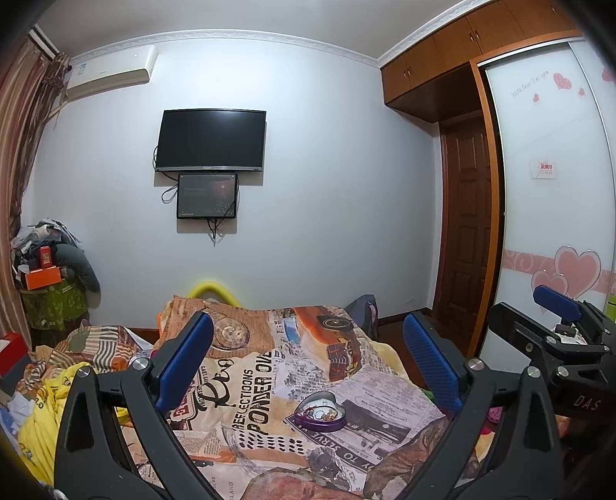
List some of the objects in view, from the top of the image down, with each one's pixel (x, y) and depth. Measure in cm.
- brown wooden door: [395, 82]; 157.1 cm
- black wall-mounted television: [189, 140]; 127.0 cm
- small black monitor: [202, 195]; 135.1 cm
- brown wooden door: [465, 234]; 178.7 cm
- yellow curved tube: [203, 287]; 145.5 cm
- yellow cloth: [387, 352]; 71.9 cm
- purple heart-shaped tin: [320, 411]; 38.9 cm

